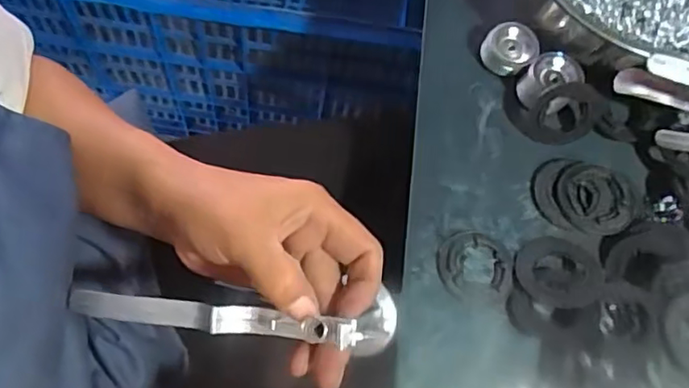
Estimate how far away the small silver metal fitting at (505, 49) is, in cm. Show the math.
Opposite edges: (478, 49), (540, 49)
Physical span ≈ 4.5 cm
Apparent span = 540 - 478 = 62 px
Focal length ≈ 580 px
Depth = focal length × physical span / apparent span = 580 × 4.5 / 62 = 42.1 cm
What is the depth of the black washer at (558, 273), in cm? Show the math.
Opposite edges: (513, 273), (603, 273)
Physical span ≈ 5.6 cm
Apparent span = 603 - 513 = 90 px
Depth = focal length × physical span / apparent span = 580 × 5.6 / 90 = 36.1 cm
